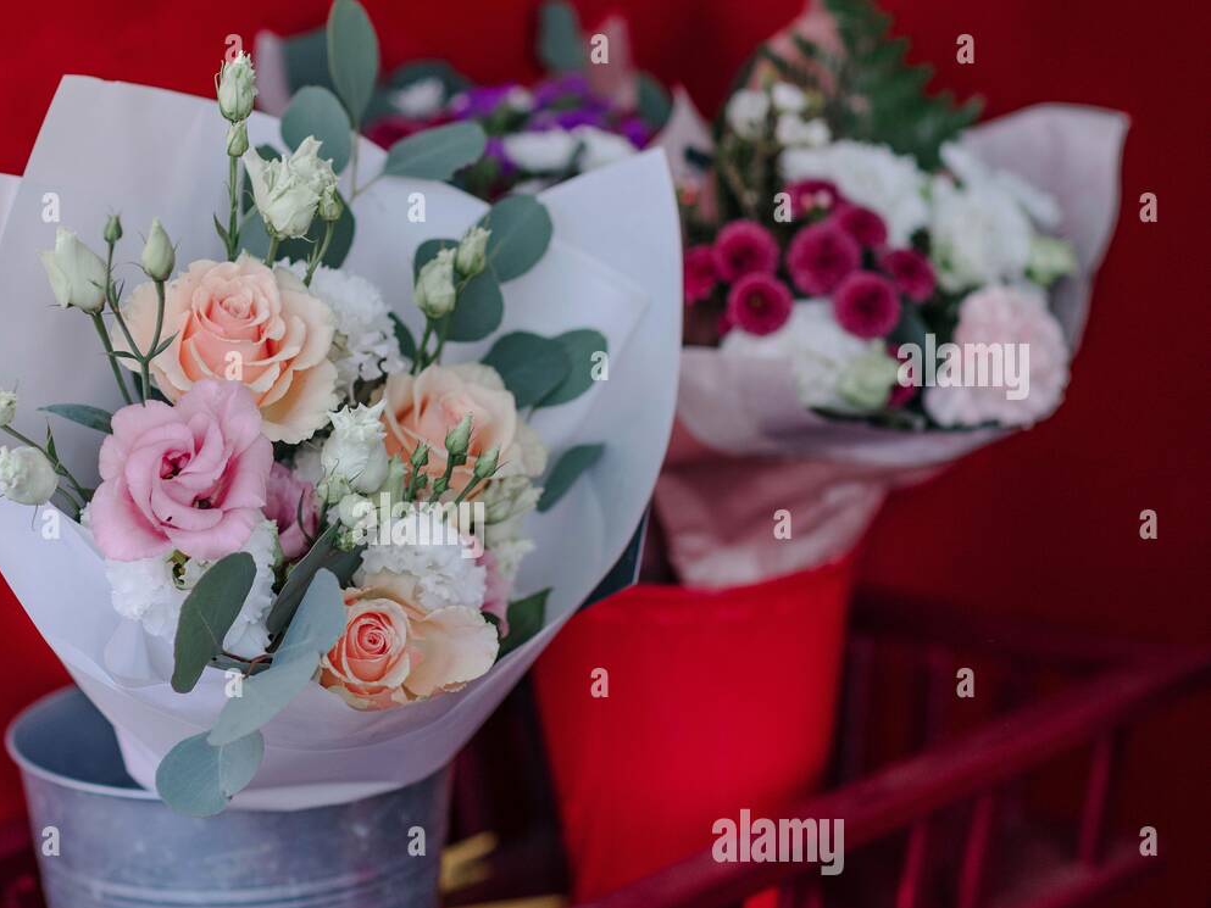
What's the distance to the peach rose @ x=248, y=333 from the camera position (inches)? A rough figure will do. approximately 31 inches
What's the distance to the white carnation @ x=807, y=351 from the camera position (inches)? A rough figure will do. approximately 42 inches
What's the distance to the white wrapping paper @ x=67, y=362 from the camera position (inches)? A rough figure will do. approximately 34 inches
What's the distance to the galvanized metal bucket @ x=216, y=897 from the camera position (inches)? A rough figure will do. approximately 35 inches
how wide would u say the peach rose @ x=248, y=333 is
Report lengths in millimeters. approximately 73 millimeters
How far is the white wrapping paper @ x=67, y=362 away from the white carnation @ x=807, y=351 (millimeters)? approximately 358 millimeters
